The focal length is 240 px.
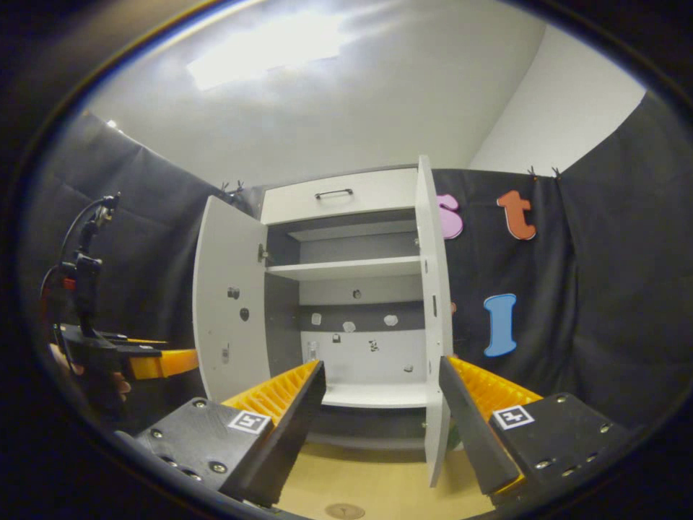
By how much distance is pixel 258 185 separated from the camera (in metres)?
1.13

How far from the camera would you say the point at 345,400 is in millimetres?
585

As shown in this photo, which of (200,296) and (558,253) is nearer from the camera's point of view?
(200,296)

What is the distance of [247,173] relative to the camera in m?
2.25

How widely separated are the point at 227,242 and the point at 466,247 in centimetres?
87.4

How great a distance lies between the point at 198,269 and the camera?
0.42 meters

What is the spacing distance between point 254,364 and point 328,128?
2.23 metres

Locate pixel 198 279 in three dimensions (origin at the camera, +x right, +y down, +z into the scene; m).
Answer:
(-0.323, 0.043, 0.423)

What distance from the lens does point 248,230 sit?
0.61m

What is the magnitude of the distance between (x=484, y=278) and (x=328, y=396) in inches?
30.93

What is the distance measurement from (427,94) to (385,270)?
1938 mm

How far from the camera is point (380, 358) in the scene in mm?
791

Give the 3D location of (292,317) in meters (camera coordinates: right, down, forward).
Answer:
(-0.206, 0.241, 0.827)

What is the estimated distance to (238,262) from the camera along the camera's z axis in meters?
0.56

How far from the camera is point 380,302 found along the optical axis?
2.734 ft

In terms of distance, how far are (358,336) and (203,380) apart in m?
0.59

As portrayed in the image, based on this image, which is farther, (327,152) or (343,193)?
(327,152)

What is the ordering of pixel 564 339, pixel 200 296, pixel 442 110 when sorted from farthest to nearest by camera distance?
pixel 442 110, pixel 564 339, pixel 200 296

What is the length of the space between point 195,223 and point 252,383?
0.78 m

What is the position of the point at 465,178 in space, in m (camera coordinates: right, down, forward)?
(0.576, -0.466, 0.967)

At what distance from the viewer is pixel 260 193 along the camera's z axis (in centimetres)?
109.9

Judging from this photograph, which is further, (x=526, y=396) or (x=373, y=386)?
(x=373, y=386)

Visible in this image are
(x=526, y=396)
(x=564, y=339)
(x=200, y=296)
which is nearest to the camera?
(x=526, y=396)
